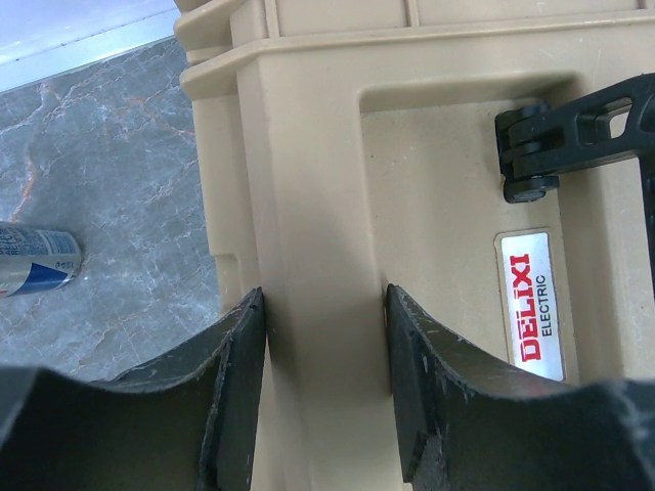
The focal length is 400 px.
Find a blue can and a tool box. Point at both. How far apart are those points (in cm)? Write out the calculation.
Blue can: pixel (36, 258), depth ~ 27.3 cm
Tool box: pixel (316, 205), depth ~ 13.6 cm
Gap in the image plane ~ 20.0 cm
Depth gap = 27.3 - 13.6 = 13.7 cm
Total distance = sqrt(gap in the image plane**2 + depth gap**2) = sqrt(20.0**2 + 13.7**2) = 24.2 cm
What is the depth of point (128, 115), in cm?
33.4
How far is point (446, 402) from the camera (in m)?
0.07
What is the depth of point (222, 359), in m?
0.09
